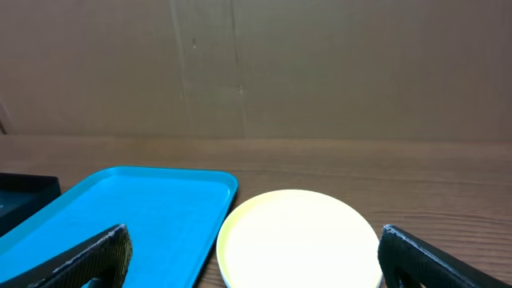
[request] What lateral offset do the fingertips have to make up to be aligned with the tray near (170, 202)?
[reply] 0.140 meters left.
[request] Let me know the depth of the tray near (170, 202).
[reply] 0.427 meters.
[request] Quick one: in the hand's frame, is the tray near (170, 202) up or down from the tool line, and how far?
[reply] 0.196 meters down.
